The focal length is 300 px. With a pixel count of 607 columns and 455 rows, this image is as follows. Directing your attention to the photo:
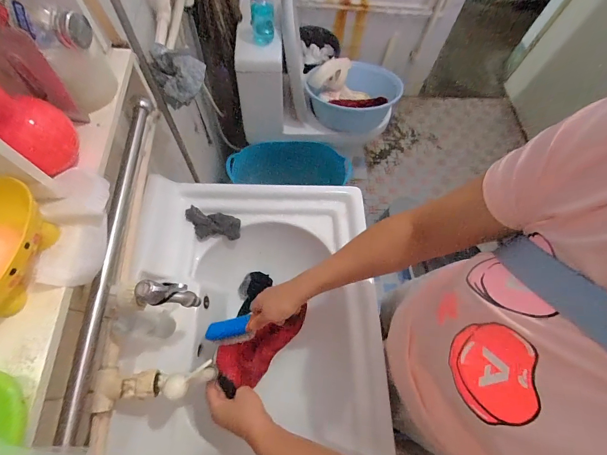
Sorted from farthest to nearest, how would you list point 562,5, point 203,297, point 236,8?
point 562,5
point 236,8
point 203,297

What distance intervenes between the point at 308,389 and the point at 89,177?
21.89 inches

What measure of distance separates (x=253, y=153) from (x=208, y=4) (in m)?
0.57

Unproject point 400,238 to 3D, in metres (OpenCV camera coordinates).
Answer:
(0.134, 0.015, 0.411)

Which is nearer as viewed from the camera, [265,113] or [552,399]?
[552,399]

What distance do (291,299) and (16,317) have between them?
312mm

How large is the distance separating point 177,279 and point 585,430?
1.978 ft

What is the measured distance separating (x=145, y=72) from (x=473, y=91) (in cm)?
233.3

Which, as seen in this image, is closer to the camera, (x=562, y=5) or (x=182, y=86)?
(x=182, y=86)

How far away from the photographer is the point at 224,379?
0.48 meters

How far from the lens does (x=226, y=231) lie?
2.114 ft

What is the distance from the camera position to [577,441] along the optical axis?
18.5cm

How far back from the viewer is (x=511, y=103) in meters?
2.10

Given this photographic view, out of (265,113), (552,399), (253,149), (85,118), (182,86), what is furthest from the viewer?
(253,149)

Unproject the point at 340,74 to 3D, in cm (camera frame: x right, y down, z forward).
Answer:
(16.2, -66.6, 129.9)

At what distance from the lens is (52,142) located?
0.28 m

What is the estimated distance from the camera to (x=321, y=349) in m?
0.67

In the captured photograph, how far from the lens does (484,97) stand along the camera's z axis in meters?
2.12

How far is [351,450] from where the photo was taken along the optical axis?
0.51m

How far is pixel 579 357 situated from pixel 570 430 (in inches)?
1.80

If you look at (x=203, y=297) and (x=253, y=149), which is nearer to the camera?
(x=203, y=297)

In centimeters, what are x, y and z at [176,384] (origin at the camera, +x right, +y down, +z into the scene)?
(-16.7, 20.6, 39.3)

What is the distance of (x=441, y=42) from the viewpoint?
1979 millimetres
